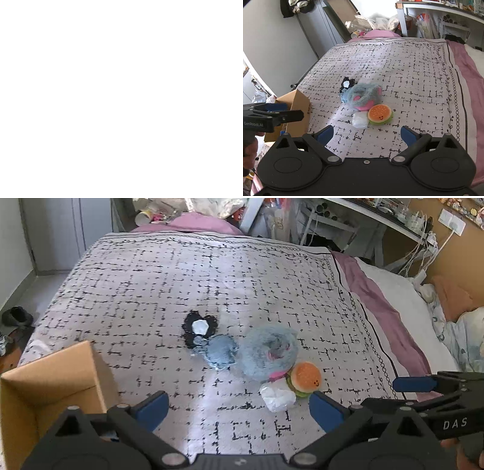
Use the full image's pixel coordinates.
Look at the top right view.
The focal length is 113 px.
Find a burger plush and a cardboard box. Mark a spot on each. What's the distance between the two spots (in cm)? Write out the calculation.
Burger plush: pixel (379, 115), depth ≈ 27.3 cm
Cardboard box: pixel (299, 105), depth ≈ 34.3 cm
Gap across the image ≈ 26.7 cm
Depth gap = 34.3 - 27.3 = 7.0 cm
Total distance = √(gap across the image² + depth gap²) = √(26.7² + 7.0²) = 27.6 cm
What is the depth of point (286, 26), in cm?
98.4
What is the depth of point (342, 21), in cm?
75.0
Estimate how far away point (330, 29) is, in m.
1.197
